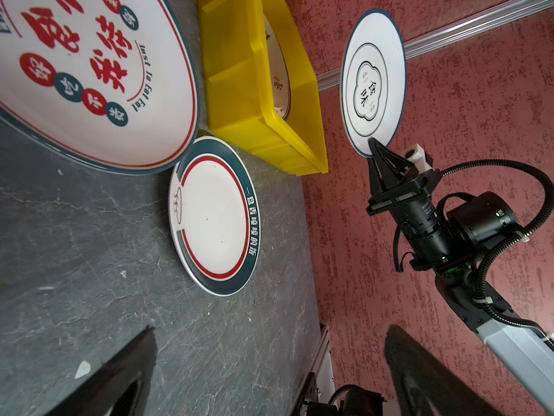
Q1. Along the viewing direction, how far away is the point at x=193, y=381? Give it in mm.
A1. approximately 231mm

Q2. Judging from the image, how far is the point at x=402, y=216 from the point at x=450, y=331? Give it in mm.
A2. approximately 490mm

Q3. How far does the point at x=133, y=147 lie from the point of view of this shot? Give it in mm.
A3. approximately 193mm

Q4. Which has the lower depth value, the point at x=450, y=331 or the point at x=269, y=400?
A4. the point at x=269, y=400

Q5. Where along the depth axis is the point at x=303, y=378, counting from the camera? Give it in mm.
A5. approximately 510mm

